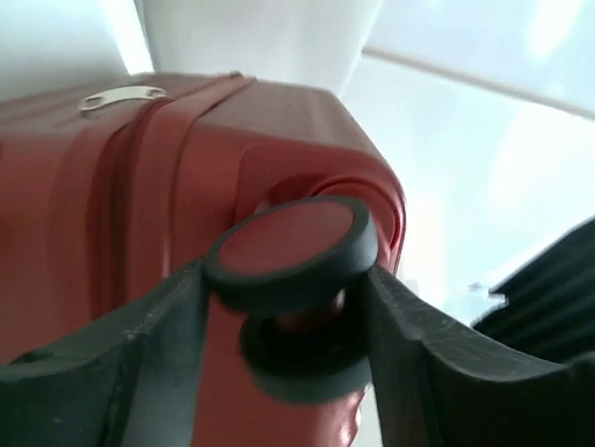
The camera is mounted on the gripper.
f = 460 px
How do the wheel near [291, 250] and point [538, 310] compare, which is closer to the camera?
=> wheel near [291, 250]
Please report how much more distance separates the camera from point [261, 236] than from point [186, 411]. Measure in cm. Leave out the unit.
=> 2.7
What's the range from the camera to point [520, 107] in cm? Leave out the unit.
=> 70.7
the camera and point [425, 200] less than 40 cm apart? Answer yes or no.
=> No.
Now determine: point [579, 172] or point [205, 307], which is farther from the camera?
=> point [579, 172]
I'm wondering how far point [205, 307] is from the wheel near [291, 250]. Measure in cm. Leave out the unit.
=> 3.2
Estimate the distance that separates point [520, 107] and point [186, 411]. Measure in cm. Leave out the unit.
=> 74.0
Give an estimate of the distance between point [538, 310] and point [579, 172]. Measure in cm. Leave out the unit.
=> 117.9
